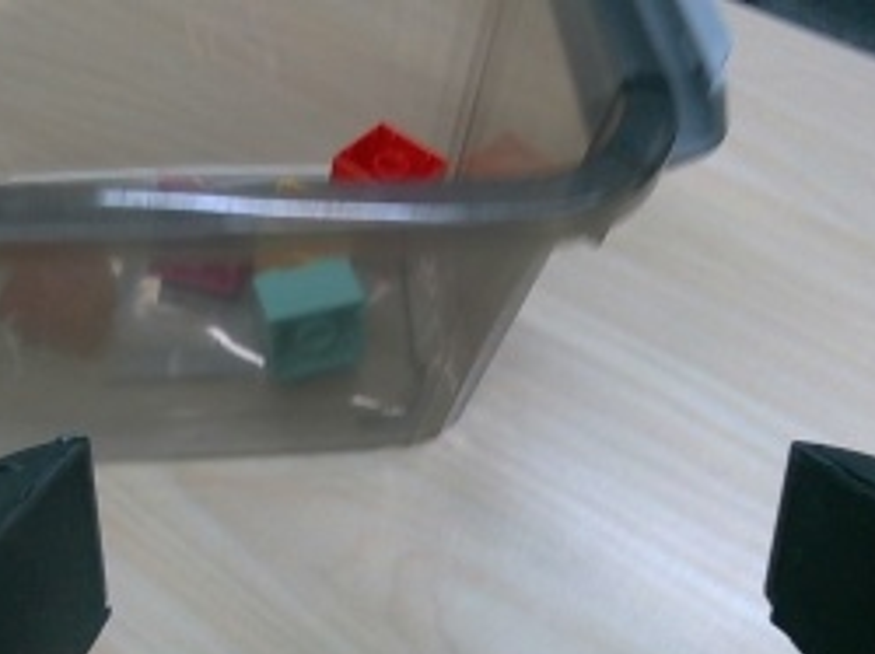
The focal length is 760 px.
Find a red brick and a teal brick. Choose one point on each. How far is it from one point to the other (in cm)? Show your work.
Red brick: at (386, 155), depth ≈ 28.0 cm
Teal brick: at (313, 316), depth ≈ 17.0 cm
Gap in the image plane ≈ 7.7 cm
Depth gap = 28.0 − 17.0 = 11.0 cm
Distance = √(gap in the image plane² + depth gap²) = √(7.7² + 11.0²) = 13.4 cm
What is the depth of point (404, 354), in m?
0.191
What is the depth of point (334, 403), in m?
0.219
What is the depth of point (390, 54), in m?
0.268
